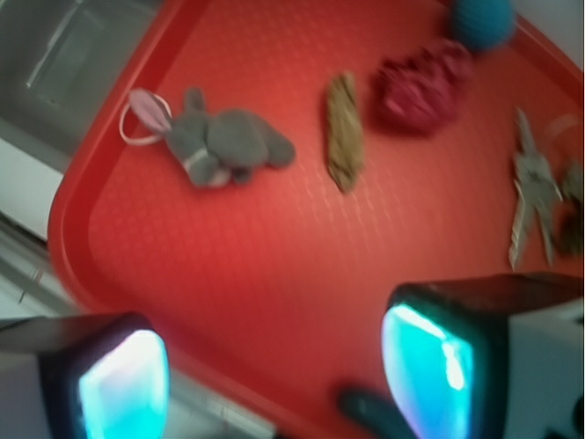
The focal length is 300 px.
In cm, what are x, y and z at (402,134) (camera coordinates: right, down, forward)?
(7.6, -5.4, 18.1)

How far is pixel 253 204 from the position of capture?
0.181 m

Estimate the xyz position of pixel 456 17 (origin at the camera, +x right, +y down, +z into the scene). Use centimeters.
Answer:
(10.5, -12.2, 16.4)

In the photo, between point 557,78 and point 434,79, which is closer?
point 434,79

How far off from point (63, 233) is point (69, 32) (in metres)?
0.166

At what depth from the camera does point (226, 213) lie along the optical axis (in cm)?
18.1

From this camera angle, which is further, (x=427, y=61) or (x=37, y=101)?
(x=37, y=101)

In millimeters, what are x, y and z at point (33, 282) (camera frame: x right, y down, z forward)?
(-151, 36, 175)

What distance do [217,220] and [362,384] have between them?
13.2 centimetres

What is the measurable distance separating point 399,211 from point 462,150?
0.182 feet

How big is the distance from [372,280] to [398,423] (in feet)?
0.269

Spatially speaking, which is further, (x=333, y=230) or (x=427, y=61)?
(x=333, y=230)

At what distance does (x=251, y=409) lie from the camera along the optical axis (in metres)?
0.168

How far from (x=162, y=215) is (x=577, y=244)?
265 millimetres

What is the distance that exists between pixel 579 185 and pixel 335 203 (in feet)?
0.548

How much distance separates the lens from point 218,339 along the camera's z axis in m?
0.179

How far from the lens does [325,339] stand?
179 millimetres

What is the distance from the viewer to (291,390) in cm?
17.7

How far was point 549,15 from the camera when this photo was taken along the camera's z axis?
0.594 feet

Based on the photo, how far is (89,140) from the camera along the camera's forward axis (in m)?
0.169

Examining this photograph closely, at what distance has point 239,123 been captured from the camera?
0.152 m
